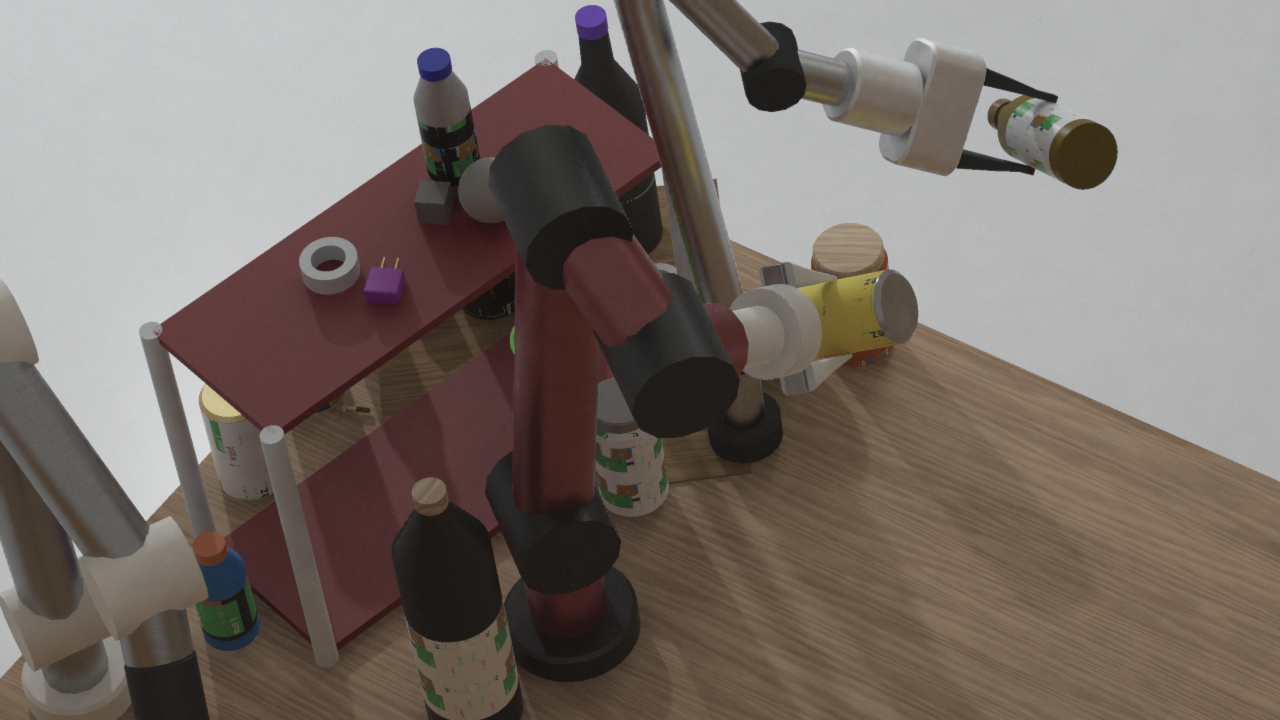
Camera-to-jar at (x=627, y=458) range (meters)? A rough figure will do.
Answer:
approximately 4.4 m
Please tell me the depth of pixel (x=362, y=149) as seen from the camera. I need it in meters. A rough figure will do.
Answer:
approximately 6.0 m
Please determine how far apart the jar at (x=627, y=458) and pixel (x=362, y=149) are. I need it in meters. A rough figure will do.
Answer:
approximately 1.6 m
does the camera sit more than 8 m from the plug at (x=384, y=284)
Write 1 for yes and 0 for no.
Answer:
0
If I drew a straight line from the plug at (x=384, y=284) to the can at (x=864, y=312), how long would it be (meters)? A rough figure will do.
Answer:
approximately 0.4 m
